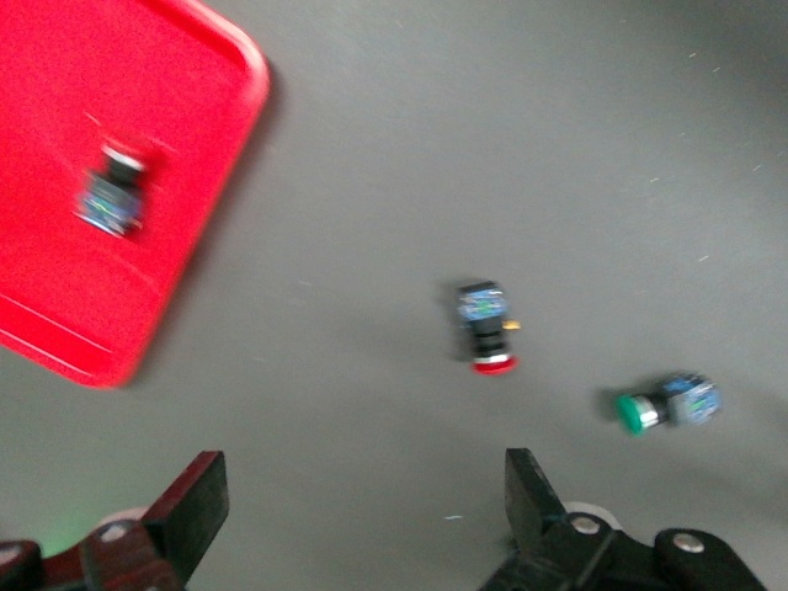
What is the up/down distance the TCP must travel in the tool frame to align with the red tray @ (163, 70)? A rough figure will do. Reply in plain English. The red tray @ (163, 70) is 23 cm up.
how far do I still have to push forward to be even with the red tray @ (163, 70)
A rough figure will do. Reply in plain English. The red tray @ (163, 70): 24 cm.
Horizontal alignment with the red tray @ (163, 70) requires moving which way, left or right? Reply in plain English. Left, judging by the image.
